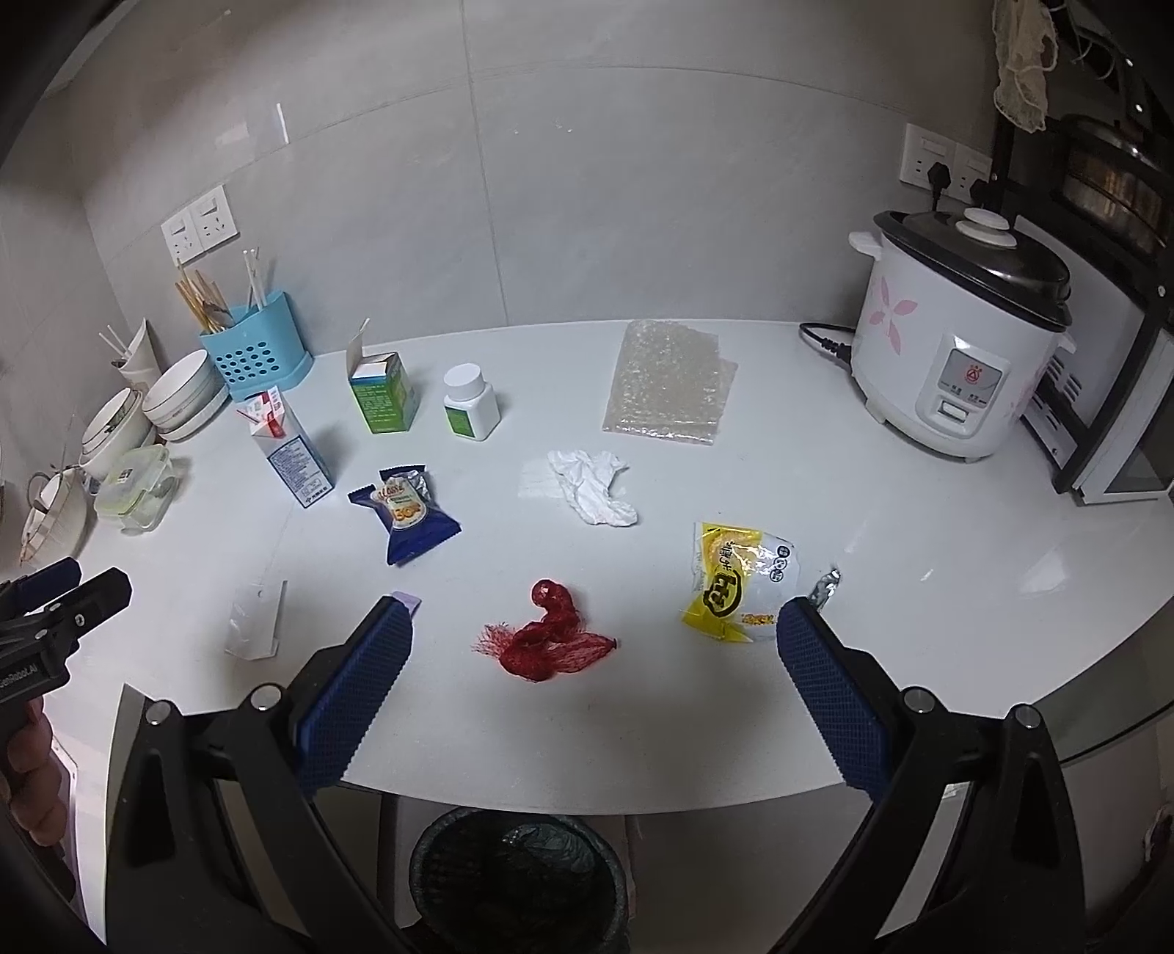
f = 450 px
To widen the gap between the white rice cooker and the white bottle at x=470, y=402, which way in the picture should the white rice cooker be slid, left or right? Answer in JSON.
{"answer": "right"}

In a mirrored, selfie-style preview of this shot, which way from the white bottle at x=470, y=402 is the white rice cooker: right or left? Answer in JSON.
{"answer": "left"}

